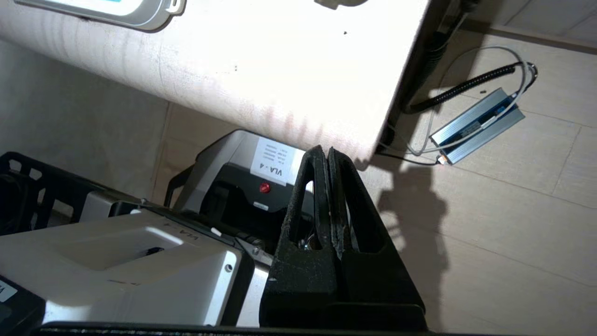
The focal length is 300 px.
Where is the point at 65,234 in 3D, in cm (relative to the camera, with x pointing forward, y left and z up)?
(34.0, 26.7, -7.4)

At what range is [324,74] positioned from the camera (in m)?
0.209

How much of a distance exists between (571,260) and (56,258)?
1073 millimetres

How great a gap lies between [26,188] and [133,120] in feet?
2.117

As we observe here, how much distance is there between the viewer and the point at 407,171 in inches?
34.24

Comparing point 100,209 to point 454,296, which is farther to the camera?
point 454,296

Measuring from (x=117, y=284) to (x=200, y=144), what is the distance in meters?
0.822

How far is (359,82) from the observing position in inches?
7.97

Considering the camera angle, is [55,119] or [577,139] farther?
[55,119]

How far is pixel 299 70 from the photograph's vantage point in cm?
21.3

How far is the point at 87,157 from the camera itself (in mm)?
1197

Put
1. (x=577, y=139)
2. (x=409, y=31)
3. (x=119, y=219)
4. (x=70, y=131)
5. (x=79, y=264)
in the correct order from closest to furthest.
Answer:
1. (x=409, y=31)
2. (x=79, y=264)
3. (x=119, y=219)
4. (x=577, y=139)
5. (x=70, y=131)

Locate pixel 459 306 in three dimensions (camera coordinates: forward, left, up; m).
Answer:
(0.862, -0.460, -0.395)

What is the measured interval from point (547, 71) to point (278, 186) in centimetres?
74.6

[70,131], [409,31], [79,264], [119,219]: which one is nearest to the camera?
[409,31]

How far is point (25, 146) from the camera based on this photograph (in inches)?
50.46

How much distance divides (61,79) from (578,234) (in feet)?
5.946

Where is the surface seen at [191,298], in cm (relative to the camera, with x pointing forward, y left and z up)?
(37.9, 13.8, -16.4)

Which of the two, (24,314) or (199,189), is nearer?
(24,314)

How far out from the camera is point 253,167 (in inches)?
29.72

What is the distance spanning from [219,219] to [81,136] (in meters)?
0.798

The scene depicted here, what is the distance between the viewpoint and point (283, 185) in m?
0.734

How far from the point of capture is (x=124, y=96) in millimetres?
1118
